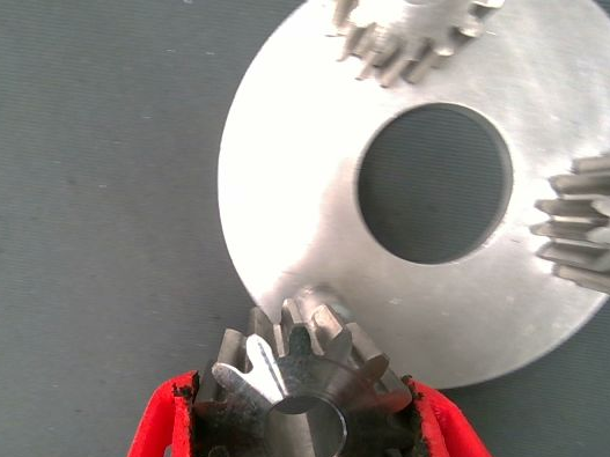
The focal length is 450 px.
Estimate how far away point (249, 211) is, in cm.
15.4
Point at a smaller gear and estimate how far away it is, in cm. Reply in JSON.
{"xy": [299, 424], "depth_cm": 8.3}
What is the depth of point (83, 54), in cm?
15.1
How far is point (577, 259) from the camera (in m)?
0.14
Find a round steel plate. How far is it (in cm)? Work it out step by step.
Pixel: (339, 230)
Opposite edges: (219, 194), (552, 194)
Size in pixels = 552 - 219 = 333 px
Physical size ≈ 11.1 cm
Distance from the camera = focal length * physical size / size in pixels = 450 * 11.1 / 333 = 15.0 cm
